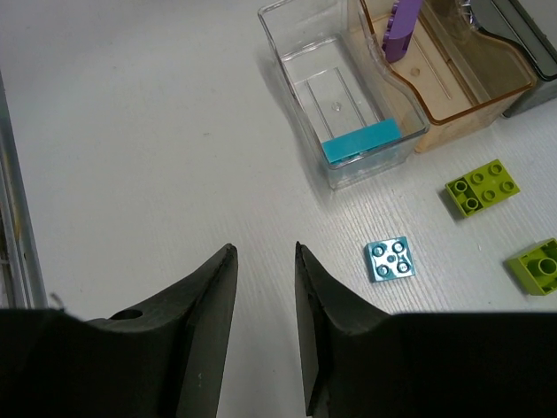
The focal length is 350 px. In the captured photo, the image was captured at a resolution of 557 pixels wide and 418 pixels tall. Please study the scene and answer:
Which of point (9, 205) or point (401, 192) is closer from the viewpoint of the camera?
point (401, 192)

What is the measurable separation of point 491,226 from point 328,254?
0.451 feet

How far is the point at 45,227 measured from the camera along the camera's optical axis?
35.1 cm

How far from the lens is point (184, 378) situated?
69 mm

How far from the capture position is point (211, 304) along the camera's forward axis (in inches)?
3.73

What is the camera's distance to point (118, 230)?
1.106 feet

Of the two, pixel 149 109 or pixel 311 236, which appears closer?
pixel 311 236

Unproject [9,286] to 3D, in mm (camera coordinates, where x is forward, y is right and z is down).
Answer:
(342, -268, 77)

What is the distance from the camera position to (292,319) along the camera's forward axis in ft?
0.958

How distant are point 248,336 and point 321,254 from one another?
9.3 cm

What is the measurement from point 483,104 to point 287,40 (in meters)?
0.189

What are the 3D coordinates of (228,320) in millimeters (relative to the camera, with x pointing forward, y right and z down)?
(131, -19, 42)

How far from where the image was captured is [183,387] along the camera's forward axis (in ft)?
0.226

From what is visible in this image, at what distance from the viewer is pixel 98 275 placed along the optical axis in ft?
1.080

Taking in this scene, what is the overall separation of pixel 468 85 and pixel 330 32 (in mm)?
141

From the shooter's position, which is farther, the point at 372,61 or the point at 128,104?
the point at 128,104

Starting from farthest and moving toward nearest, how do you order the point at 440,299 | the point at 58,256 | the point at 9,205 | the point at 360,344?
the point at 9,205 > the point at 58,256 > the point at 440,299 > the point at 360,344

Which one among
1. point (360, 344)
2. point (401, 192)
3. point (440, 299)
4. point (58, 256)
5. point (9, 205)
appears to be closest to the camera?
point (360, 344)

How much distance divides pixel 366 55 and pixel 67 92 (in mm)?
326

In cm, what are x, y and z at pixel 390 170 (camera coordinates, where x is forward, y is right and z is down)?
(31.1, 10.0, -3.4)

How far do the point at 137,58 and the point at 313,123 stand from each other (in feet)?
0.705

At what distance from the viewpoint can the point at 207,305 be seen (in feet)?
0.298

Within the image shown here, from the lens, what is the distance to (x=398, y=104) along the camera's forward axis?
0.958 ft
